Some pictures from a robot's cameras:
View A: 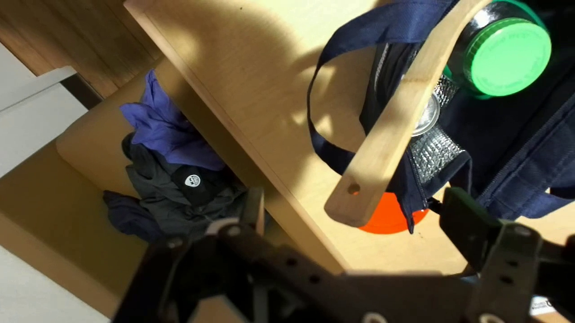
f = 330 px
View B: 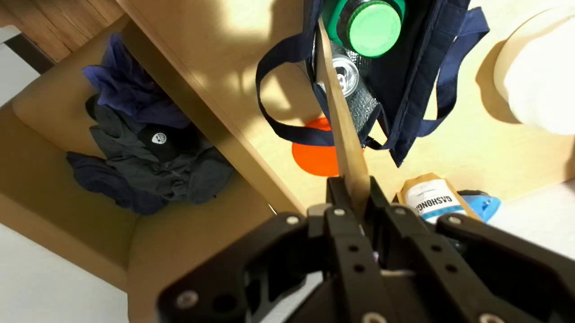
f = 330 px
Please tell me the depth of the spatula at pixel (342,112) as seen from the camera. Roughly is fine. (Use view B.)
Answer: Roughly 20 cm.
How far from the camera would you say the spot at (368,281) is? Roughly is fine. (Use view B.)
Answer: Roughly 8 cm.
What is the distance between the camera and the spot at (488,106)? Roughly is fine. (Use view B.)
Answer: The camera is 68 cm from the spot at (488,106).
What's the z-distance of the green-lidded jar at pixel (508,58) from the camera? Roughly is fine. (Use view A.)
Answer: Approximately 25 cm.
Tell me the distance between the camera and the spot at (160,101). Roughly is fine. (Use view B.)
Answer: Roughly 83 cm.
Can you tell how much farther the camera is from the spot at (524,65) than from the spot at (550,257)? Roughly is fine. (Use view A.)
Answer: The spot at (524,65) sits 14 cm further back.
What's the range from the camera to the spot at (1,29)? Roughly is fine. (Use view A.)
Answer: Roughly 125 cm from the viewpoint.
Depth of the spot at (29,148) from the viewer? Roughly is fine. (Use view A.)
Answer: 101 cm from the camera.
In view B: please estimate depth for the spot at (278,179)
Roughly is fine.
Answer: Approximately 76 cm.
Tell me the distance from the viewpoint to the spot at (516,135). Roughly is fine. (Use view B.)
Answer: It's roughly 73 cm from the lens.
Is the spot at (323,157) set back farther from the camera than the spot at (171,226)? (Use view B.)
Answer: No.
